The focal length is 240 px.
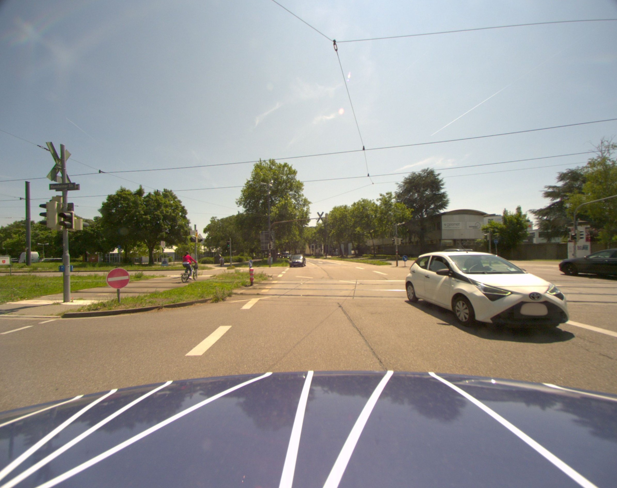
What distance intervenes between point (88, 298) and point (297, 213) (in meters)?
33.5

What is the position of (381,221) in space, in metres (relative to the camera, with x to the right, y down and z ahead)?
(13.64, -4.06, 43.45)

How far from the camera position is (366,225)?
52319 millimetres

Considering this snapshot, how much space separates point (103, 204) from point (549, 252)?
63.8m

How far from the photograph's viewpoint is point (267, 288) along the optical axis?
35.7 ft

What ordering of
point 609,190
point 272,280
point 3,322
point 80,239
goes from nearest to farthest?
point 3,322 < point 272,280 < point 609,190 < point 80,239

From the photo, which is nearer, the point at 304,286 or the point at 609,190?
the point at 304,286

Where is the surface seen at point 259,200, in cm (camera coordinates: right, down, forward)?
(-842, -755, 4172)

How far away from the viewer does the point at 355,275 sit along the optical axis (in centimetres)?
1617

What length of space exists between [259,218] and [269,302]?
33.3 m

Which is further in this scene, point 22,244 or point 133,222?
point 22,244

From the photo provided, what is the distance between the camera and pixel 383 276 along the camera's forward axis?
15253mm

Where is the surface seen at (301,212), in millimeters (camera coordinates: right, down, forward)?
(-1080, -5158, 39362)

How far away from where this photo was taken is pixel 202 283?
12741mm

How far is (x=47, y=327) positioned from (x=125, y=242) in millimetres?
43776

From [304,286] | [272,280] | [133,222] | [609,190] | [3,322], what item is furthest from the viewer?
[133,222]

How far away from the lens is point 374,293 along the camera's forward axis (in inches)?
359

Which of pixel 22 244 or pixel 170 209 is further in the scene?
pixel 22 244

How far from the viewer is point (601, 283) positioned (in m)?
10.5

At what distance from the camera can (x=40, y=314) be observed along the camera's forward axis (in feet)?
22.5

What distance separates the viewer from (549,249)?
106ft

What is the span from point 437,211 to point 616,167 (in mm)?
21350

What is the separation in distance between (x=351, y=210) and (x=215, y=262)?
130ft
